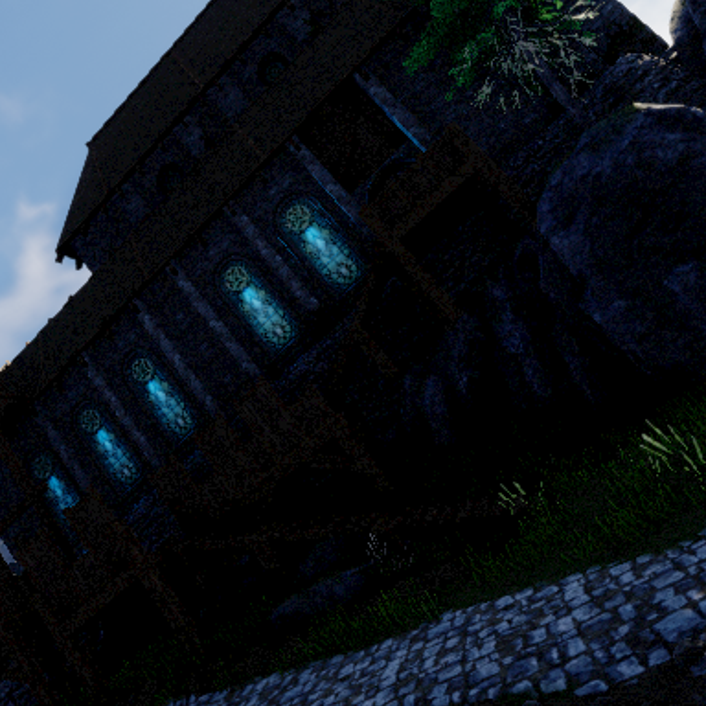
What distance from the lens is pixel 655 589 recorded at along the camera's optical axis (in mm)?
6987

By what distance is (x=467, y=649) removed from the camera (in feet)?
25.7

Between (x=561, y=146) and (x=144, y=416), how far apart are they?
53.5ft

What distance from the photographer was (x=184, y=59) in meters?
27.6

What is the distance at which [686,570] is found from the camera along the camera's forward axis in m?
7.04

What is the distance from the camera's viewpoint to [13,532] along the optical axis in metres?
21.9

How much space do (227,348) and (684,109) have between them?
14186 millimetres

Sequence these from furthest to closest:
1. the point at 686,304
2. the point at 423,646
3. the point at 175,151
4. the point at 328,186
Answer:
the point at 175,151 > the point at 328,186 > the point at 686,304 > the point at 423,646

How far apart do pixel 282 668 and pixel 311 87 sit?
18362 mm

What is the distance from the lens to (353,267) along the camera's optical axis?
66.4 feet

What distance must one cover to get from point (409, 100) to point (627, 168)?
872 centimetres

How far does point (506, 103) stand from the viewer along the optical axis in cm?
1970

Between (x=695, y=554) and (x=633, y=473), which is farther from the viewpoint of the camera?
(x=633, y=473)

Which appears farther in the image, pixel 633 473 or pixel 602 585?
pixel 633 473

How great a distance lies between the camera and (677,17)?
17760 millimetres

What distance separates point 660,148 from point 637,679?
37.3 feet

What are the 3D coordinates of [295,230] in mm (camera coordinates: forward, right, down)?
(20777, -2167, -4127)

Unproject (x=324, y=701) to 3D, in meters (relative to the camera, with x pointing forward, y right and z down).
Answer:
(8.45, -0.46, 5.31)

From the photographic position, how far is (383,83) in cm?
2057

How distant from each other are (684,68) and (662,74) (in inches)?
21.9

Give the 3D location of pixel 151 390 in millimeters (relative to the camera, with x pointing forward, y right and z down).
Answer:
(21332, -7682, 1455)

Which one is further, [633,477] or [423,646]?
[633,477]

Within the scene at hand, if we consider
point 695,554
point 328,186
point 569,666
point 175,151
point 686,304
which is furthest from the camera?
point 175,151
